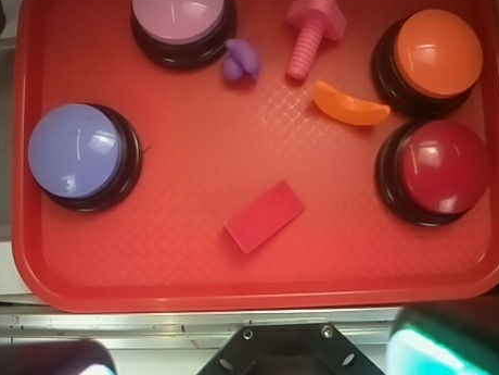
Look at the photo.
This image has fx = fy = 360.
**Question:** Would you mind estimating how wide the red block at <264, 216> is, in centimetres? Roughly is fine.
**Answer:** 3 cm

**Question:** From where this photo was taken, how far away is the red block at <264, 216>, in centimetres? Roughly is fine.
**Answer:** 28 cm

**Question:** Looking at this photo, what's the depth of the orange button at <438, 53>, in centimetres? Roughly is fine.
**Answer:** 26 cm

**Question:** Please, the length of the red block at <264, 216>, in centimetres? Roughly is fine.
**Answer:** 6 cm

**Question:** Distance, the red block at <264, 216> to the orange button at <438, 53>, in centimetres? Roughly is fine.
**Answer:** 18 cm

